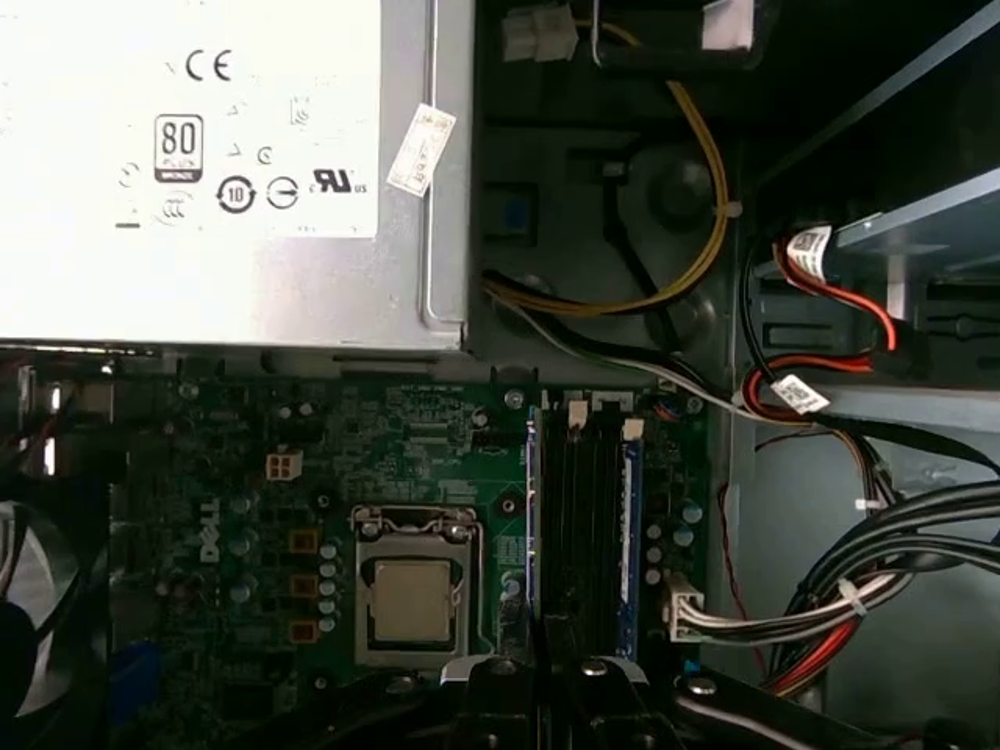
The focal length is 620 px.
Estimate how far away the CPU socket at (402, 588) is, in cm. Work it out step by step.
True size ≈ 4.8 cm
Edges: (357, 588), (478, 588)
Size in the image = 478 - 357 = 121 px
Depth = focal length * true size / size in the image = 620 * 4.8 / 121 = 24.6 cm
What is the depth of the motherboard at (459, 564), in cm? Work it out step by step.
True size ≈ 23.3 cm
Edges: (127, 564), (702, 564)
Size in the image = 702 - 127 = 575 px
Depth = focal length * true size / size in the image = 620 * 23.3 / 575 = 25.1 cm
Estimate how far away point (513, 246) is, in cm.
25.9
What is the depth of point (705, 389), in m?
0.242
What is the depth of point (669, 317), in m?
0.258
